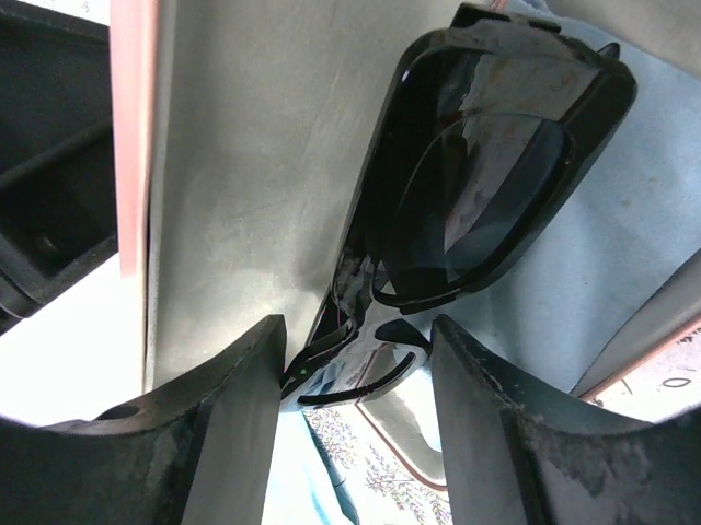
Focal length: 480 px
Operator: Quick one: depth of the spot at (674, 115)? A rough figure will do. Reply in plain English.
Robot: By my estimate, the spot at (674, 115) is 91 mm from the camera.
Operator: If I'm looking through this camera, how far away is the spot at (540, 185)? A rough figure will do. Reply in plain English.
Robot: The z-distance from the camera to the spot at (540, 185) is 107 mm.
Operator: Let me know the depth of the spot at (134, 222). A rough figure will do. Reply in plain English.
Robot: The spot at (134, 222) sits 89 mm from the camera.
